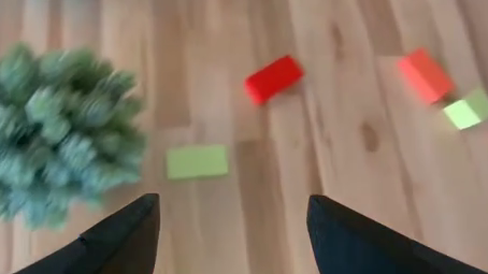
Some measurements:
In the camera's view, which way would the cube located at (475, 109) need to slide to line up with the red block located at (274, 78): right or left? left
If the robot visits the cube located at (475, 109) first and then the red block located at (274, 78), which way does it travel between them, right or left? left
